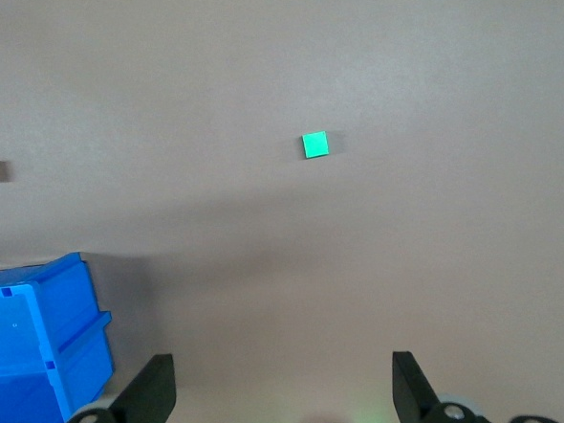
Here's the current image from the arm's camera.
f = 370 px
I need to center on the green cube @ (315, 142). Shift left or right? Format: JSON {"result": "right"}
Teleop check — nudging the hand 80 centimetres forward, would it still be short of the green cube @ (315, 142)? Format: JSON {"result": false}
